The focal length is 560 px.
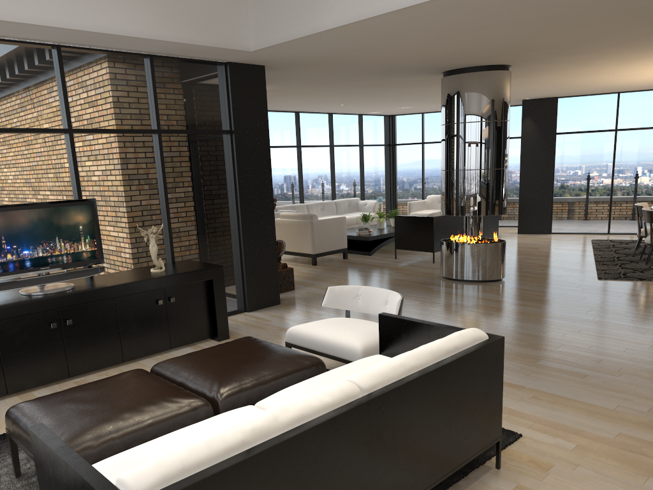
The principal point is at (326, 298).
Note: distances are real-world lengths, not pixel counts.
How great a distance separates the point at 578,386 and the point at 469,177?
391 cm

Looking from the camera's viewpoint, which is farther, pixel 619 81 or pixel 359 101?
pixel 359 101

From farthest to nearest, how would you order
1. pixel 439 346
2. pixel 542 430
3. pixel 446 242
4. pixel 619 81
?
pixel 619 81 > pixel 446 242 > pixel 542 430 > pixel 439 346

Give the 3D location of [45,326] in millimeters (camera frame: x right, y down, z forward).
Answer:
(-2215, 221, 4438)

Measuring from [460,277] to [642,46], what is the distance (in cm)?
333

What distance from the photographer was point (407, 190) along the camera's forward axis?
14159 millimetres

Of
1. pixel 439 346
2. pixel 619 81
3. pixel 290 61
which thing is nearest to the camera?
pixel 439 346

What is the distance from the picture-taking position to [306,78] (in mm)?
7359

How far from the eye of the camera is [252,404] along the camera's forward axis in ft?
10.6

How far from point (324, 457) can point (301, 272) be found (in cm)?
694

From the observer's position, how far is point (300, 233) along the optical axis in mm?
9473

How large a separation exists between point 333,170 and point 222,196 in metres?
6.88

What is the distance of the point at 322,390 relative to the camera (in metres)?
2.17

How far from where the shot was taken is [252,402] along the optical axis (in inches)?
127

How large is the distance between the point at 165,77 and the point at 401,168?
926 cm

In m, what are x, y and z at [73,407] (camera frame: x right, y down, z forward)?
(-1.31, 0.56, 2.91)

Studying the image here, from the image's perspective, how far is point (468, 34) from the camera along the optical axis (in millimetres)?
5158

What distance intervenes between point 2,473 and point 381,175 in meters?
11.9

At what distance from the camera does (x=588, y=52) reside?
20.9 ft

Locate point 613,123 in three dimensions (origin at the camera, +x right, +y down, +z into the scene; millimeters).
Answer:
(5602, -3421, 10976)

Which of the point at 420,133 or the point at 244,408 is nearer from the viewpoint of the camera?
the point at 244,408

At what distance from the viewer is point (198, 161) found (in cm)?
595

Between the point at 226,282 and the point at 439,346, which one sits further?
the point at 226,282
